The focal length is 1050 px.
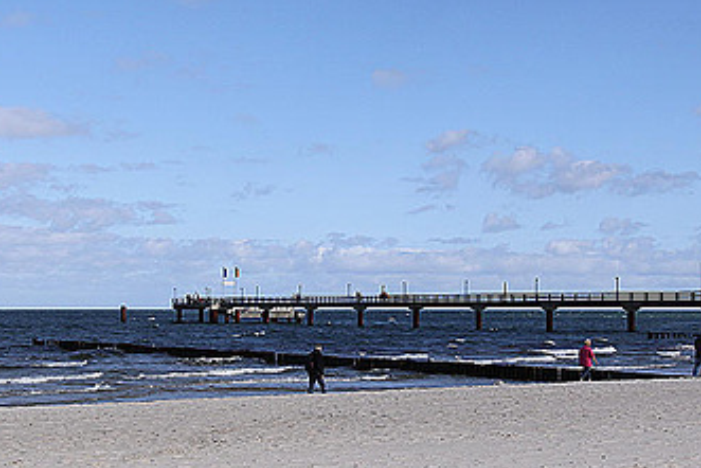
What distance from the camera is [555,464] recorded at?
11.8m

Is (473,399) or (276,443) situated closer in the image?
(276,443)

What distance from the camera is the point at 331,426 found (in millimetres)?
17316

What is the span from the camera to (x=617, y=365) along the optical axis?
4355 centimetres

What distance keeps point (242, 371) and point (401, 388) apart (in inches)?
496

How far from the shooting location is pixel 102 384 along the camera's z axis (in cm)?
3388

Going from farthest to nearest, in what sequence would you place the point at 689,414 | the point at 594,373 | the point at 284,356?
1. the point at 284,356
2. the point at 594,373
3. the point at 689,414

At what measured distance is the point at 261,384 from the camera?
110 ft

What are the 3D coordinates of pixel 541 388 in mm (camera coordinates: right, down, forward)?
(4526, 3700, 25220)

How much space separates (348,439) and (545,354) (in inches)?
1589

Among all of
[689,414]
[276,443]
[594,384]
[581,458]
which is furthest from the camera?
[594,384]

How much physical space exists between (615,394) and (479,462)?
12.5 m

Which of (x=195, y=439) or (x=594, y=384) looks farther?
(x=594, y=384)

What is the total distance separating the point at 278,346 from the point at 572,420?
5000 cm

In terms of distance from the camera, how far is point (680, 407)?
19929mm

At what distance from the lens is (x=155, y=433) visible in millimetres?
16575

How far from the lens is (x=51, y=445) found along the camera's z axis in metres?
14.9

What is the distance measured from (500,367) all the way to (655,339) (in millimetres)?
48851

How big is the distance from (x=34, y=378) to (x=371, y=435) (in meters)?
24.0

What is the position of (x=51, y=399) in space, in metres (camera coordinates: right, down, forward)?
(-8.13, 4.51, 28.07)

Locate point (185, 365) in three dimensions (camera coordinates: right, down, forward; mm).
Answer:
(-7111, 5666, 44720)

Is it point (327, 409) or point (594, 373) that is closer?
point (327, 409)

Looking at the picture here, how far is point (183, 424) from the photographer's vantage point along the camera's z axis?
18.1m
